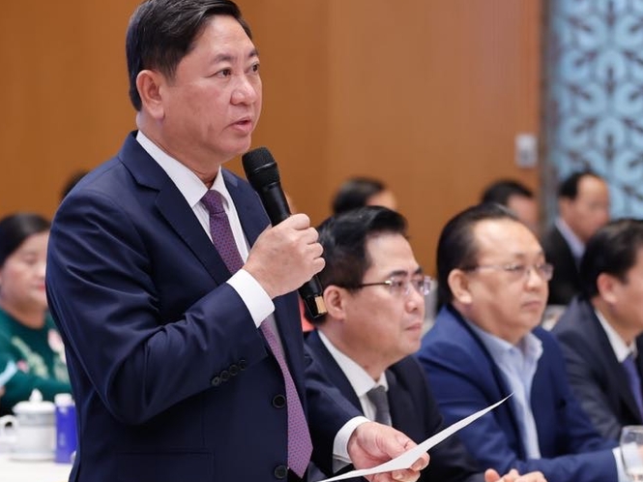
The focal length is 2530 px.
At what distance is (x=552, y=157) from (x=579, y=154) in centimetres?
27

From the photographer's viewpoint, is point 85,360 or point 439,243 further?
point 439,243

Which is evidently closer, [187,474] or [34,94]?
[187,474]

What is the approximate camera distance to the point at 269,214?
4.09 meters

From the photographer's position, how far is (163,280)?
3.88m

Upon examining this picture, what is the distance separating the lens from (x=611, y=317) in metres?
8.19

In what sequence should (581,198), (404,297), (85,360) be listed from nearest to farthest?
(85,360), (404,297), (581,198)

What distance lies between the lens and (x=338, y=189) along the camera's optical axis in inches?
607

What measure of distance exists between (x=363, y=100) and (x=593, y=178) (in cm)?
195

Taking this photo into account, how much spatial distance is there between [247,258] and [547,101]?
12.4 m

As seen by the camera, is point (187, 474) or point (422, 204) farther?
point (422, 204)

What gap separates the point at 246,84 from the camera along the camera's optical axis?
3989 mm

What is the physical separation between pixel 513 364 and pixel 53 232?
3.20 metres

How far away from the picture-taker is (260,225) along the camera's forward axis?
4382 mm

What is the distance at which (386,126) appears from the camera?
643 inches

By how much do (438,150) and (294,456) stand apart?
1223 centimetres

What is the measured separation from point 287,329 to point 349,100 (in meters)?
12.2

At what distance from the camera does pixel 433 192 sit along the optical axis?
16.3m

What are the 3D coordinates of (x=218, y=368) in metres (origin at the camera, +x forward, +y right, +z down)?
(3.71, -0.15, 0.19)

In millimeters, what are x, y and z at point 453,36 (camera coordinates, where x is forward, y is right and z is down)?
(16140, 838, -1304)

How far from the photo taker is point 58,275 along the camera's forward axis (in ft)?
12.5

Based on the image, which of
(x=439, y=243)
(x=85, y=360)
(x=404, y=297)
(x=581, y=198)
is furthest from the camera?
(x=581, y=198)

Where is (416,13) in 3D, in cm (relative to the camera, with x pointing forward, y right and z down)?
(1622, 61, -146)
